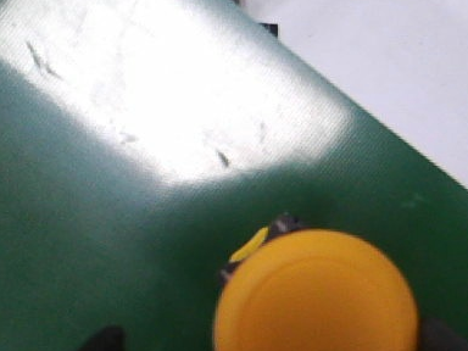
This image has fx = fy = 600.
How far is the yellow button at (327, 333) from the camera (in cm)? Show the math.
Physical size ≈ 3.7 cm
Edges: (213, 333), (417, 333)
Apparent size = 417 - 213 = 204 px
Distance = focal length * physical size / apparent size = 600 * 3.7 / 204 = 10.9 cm
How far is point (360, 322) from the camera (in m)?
0.107
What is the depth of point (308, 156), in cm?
18.5
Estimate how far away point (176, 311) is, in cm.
18.3
